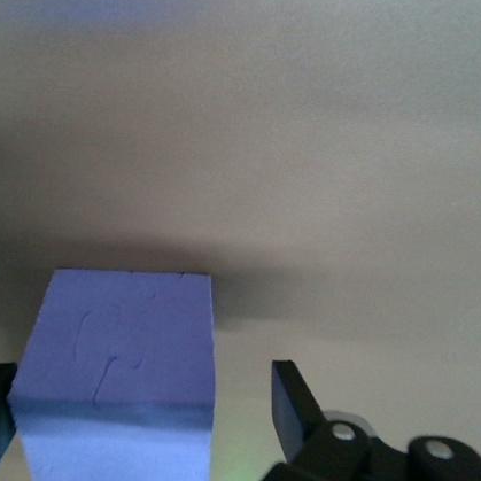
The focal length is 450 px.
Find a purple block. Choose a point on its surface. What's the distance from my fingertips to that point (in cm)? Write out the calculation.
Where the fingertips would meet: pixel (146, 369), depth ~ 16.4 cm
Purple block: pixel (110, 397), depth ~ 12.6 cm
Forward = object depth - fingertip depth = 12.6 - 16.4 = -3.8 cm
Right of the fingertips ~ -0.8 cm
Down from the fingertips ~ -0.6 cm
Straight-line distance = sqrt(forward**2 + right**2 + down**2) = sqrt((-3.8)**2 + (-0.8)**2 + (-0.6)**2) = 3.9 cm
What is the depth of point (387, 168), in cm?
14.7
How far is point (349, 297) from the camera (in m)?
0.178
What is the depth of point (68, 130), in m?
0.145
